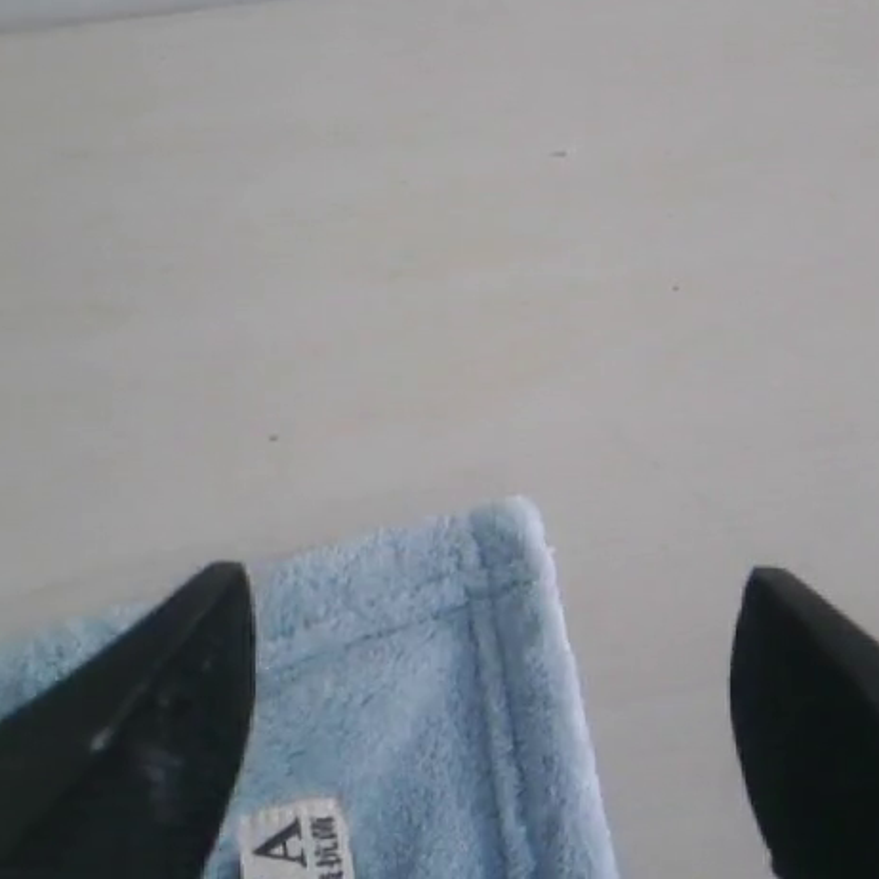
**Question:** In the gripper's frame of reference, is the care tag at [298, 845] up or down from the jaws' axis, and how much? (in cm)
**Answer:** Down 8.4 cm

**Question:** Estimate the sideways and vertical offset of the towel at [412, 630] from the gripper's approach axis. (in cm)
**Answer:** Left 2.0 cm, then down 5.6 cm

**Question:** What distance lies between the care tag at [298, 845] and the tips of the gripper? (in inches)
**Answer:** 4.1 in

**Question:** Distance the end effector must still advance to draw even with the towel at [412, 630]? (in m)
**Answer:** 0.080 m

